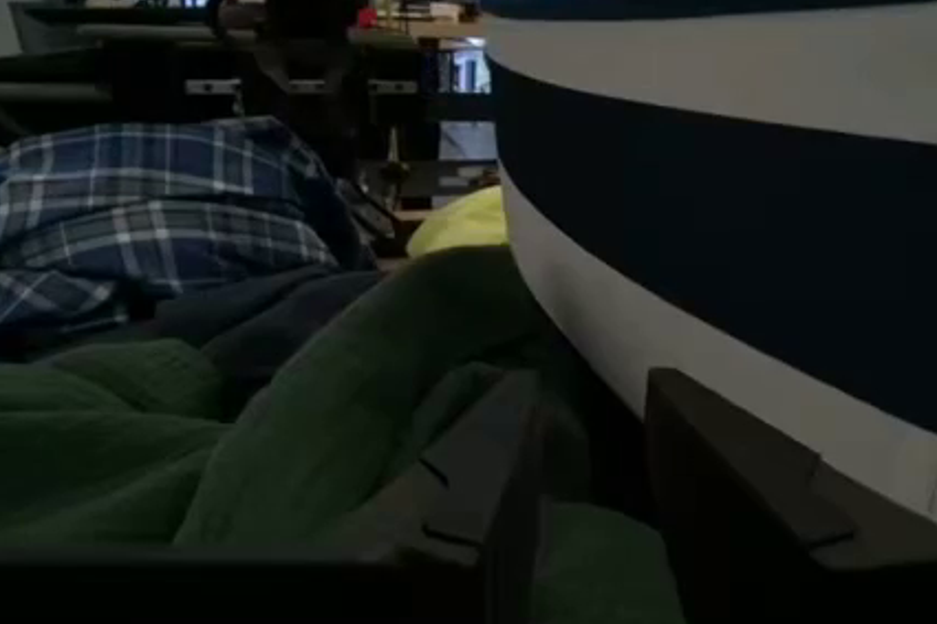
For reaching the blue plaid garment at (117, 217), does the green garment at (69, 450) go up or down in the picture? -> Up.
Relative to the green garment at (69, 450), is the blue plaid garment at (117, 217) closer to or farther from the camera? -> Farther.
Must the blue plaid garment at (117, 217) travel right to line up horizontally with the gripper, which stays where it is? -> Yes.
